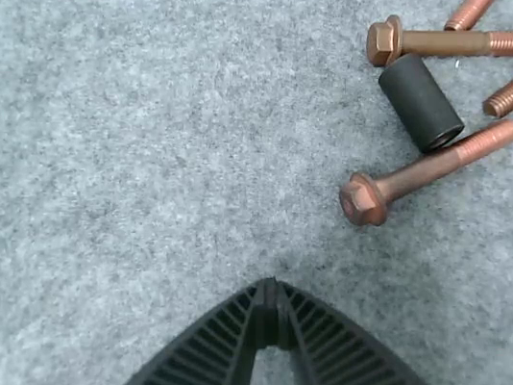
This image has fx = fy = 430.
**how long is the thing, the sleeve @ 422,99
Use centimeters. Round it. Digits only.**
4

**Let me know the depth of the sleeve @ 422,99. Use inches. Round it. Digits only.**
6

